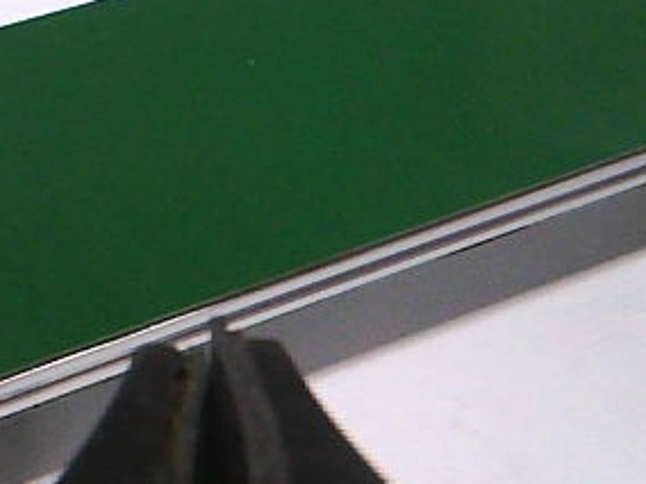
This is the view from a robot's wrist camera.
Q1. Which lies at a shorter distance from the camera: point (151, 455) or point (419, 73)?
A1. Point (151, 455).

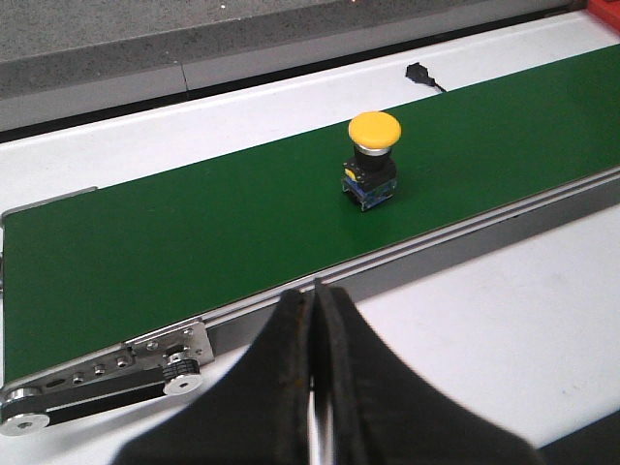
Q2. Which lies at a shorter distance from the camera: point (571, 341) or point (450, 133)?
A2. Point (571, 341).

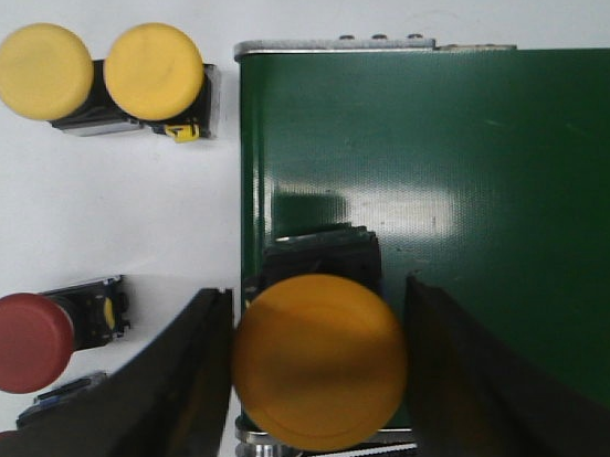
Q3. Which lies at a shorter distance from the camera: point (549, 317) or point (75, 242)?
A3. Point (549, 317).

